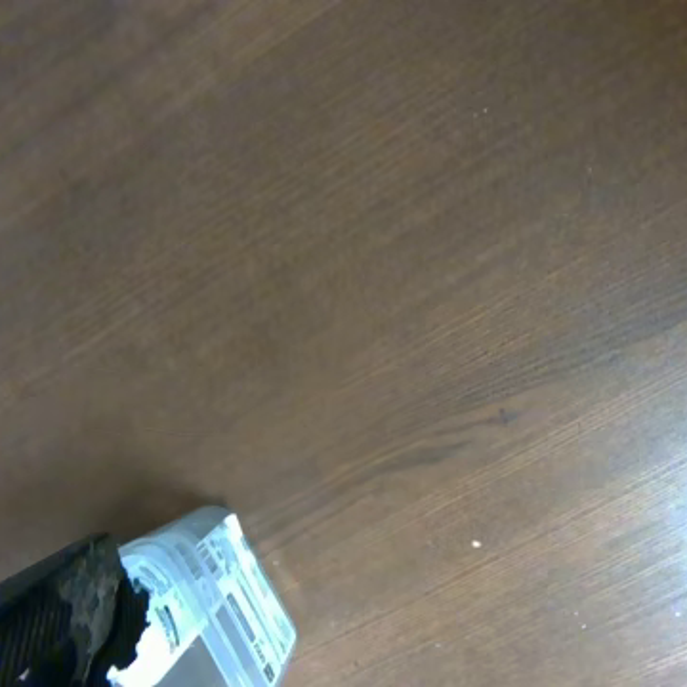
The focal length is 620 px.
In the camera's picture, would you move the gripper up or down to point at the container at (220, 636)? -> down
How far apart sideways are the gripper tips and the container, and in what direction? (in cm) Just the number. Positive means right. -> -10.4
Robot self-check: advance 8 cm in gripper direction; still short of the container? -> yep
